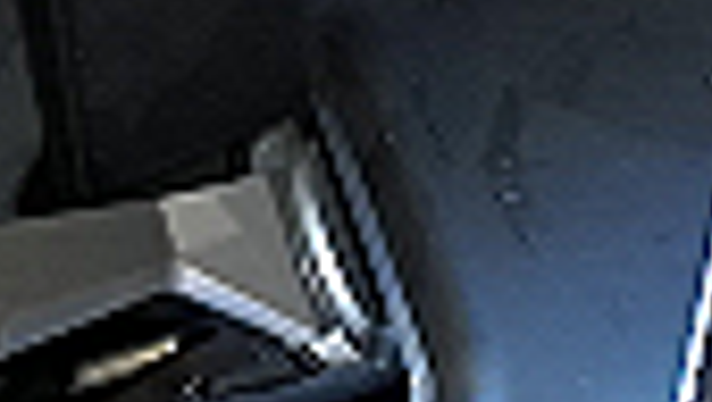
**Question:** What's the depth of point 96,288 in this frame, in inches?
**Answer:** 8 inches or so.

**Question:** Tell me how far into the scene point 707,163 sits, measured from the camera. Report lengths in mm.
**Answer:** Looks like 374 millimeters.

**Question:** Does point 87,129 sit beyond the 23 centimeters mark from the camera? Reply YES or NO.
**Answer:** YES

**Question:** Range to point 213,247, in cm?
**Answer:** Approximately 27 centimeters.

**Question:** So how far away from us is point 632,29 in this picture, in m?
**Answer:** Close to 0.38 meters.

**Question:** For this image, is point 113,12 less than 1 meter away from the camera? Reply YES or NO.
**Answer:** YES

